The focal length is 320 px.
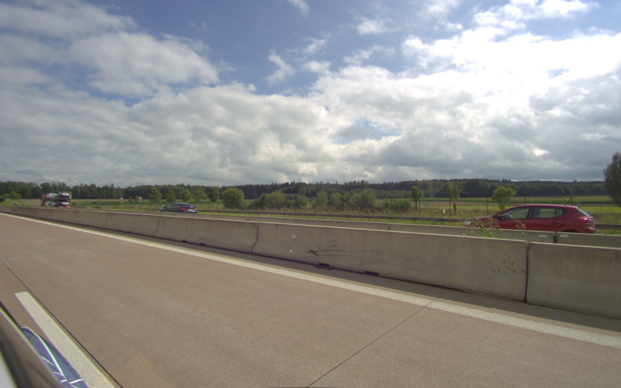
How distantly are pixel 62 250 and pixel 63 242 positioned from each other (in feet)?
7.97

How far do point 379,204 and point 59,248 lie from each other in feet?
244

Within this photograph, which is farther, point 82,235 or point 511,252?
point 82,235

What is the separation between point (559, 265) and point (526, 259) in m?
0.37

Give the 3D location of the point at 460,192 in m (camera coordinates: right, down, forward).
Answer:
(32.46, -0.16, 67.65)

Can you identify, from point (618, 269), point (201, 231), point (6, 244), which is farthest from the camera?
point (6, 244)

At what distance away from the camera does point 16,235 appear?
14287mm

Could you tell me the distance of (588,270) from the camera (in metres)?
4.16

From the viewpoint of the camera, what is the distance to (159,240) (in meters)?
11.7

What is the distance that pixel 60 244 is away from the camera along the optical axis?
1085 centimetres

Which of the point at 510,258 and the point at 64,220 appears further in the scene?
the point at 64,220

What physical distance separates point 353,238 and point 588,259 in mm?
3569

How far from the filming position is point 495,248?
4.87 metres

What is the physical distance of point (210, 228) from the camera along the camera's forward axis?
9993 mm

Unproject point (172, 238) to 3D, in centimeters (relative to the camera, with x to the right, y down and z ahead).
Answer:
(-467, 154, 1131)

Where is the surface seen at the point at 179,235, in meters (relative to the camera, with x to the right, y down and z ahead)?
(-4.35, 1.42, 11.14)

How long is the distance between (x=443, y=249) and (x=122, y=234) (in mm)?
13613

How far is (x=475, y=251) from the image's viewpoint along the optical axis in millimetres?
5020

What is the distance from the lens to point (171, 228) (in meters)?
11.7

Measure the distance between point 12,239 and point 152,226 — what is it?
5331 mm

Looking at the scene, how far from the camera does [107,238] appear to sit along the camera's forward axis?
41.4 ft

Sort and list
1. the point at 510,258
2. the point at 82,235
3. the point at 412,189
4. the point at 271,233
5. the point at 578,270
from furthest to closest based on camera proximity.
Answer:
the point at 412,189
the point at 82,235
the point at 271,233
the point at 510,258
the point at 578,270
